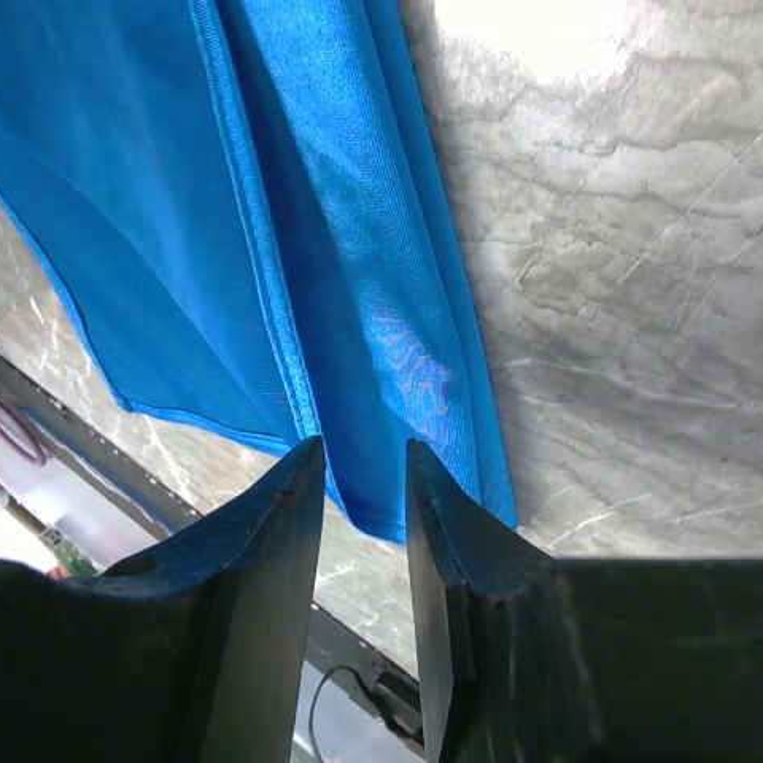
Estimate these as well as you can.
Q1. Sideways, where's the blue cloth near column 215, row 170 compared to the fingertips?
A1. 0.043 m to the left

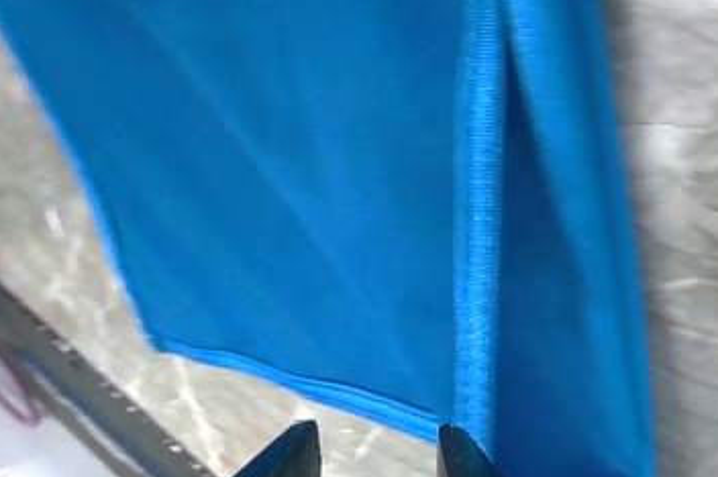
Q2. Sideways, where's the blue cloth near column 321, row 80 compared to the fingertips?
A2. 0.015 m to the left

